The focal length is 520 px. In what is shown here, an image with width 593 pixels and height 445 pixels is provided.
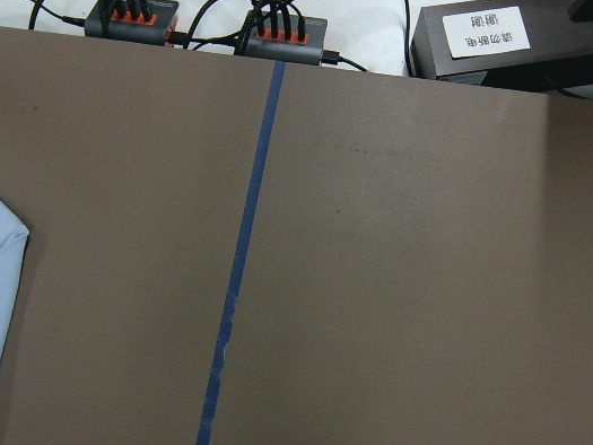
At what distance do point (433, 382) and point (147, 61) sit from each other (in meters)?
0.383

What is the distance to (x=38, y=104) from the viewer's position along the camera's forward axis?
0.491 m

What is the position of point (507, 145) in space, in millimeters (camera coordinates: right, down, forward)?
(187, -69, 460)

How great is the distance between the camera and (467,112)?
0.469 metres

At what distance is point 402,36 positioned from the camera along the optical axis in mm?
606

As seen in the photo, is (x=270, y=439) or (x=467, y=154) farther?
(x=467, y=154)

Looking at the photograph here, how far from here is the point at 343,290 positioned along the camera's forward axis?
0.434 meters

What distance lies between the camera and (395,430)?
1.328 feet

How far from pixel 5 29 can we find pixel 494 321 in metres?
0.525

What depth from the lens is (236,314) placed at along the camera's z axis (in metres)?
0.433

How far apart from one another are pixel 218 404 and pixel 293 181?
19.6cm

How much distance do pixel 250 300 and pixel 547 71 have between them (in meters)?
0.388

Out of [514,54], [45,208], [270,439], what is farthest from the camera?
[514,54]

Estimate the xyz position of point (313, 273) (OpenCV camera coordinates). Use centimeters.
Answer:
(1.4, 4.3, 43.9)

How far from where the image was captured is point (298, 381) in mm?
417

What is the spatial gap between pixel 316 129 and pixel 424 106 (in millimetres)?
100

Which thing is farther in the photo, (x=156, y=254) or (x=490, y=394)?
(x=156, y=254)

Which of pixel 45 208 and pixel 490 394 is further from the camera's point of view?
pixel 45 208

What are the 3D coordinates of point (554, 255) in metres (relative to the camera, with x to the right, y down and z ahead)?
(0.217, 0.028, 0.435)

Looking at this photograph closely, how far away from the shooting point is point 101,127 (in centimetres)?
48.2

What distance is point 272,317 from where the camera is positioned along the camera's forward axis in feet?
1.413

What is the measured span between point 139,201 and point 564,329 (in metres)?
0.374

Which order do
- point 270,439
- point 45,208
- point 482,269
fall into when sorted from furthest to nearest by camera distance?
point 45,208 → point 482,269 → point 270,439
